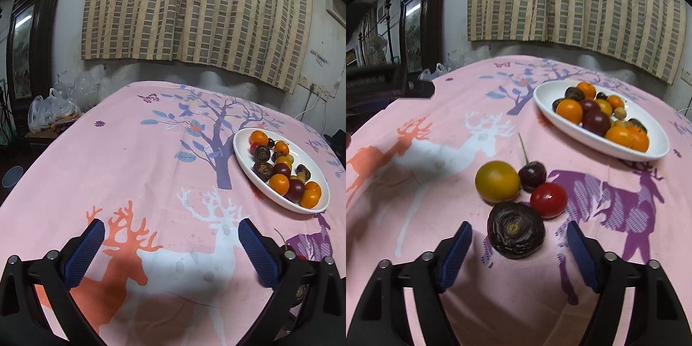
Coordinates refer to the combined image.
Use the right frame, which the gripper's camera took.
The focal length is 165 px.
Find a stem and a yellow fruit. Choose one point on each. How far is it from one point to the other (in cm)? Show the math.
Stem: pixel (524, 150), depth ~ 19.3 cm
Yellow fruit: pixel (497, 181), depth ~ 13.3 cm
Difference in the image plane ~ 4.3 cm
Depth difference = 19.3 - 13.3 = 6.0 cm
Straight-line distance = sqrt(difference in the image plane**2 + depth difference**2) = sqrt(4.3**2 + 6.0**2) = 7.4 cm
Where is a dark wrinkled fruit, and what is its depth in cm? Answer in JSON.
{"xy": [516, 234], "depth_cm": 11.3}
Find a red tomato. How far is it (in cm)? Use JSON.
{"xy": [548, 199], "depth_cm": 13.0}
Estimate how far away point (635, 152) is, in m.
0.151
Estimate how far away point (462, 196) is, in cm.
15.5
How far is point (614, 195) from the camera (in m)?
0.158
